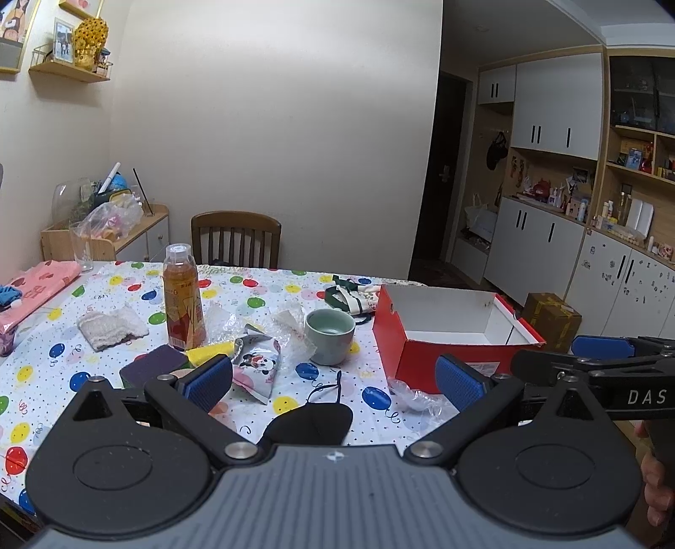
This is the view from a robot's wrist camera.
(1) How far is point (x=492, y=42) from where the picture was taken? Give it in mm.
Solution: 1824 millimetres
(2) Of the upright bottle at pixel (x=182, y=296) and the table at pixel (x=262, y=296), which is a longer way from the camera?
Solution: the table
(3) Out of point (x=436, y=163) and point (x=349, y=43), which one is the farther away?
Solution: point (x=436, y=163)
(4) What depth does the camera see point (x=400, y=299) at? Give it in mm.
Solution: 618 millimetres
(5) Guess how far the white knitted cloth at pixel (x=112, y=327) is from the lens. Give it in mm.
Solution: 487 millimetres
(6) Where along the depth axis is point (x=390, y=440), counting from the camera? Give it in mm.
Solution: 382 millimetres
(7) What's the camera's distance to point (x=301, y=200)? Give it in mm.
Solution: 1423 millimetres
(8) Please tell me the depth of point (x=290, y=219) as seen from the camera. Give it in mm.
Solution: 1451 millimetres
